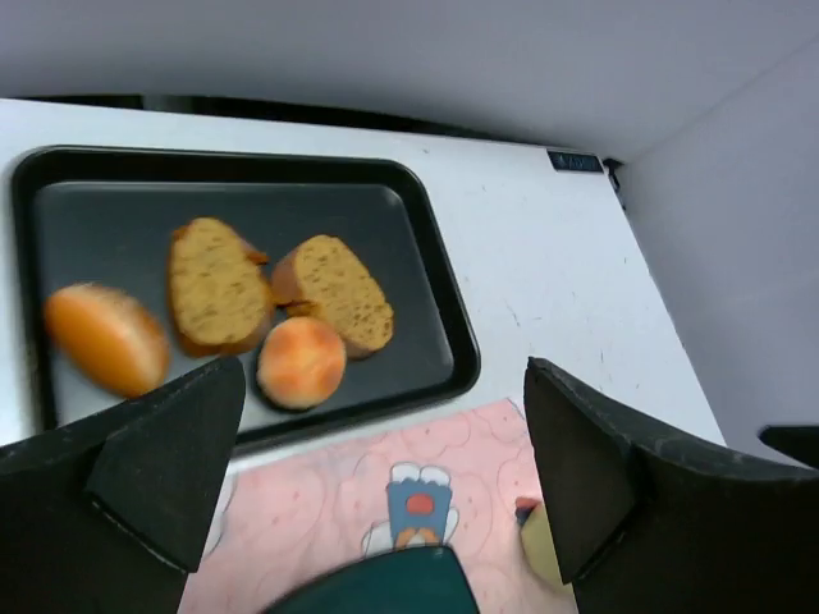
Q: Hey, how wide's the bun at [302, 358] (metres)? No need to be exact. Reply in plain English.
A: Measured across, the bun at [302, 358] comes to 0.06 m.
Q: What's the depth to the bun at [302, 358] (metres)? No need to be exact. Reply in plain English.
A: In this image, the depth of the bun at [302, 358] is roughly 0.35 m.
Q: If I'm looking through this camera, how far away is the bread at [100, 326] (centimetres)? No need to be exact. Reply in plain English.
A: From the viewpoint of this photo, the bread at [100, 326] is 29 cm away.
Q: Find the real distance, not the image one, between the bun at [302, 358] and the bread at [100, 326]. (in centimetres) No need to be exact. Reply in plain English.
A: The segment joining the bun at [302, 358] and the bread at [100, 326] has a length of 12 cm.
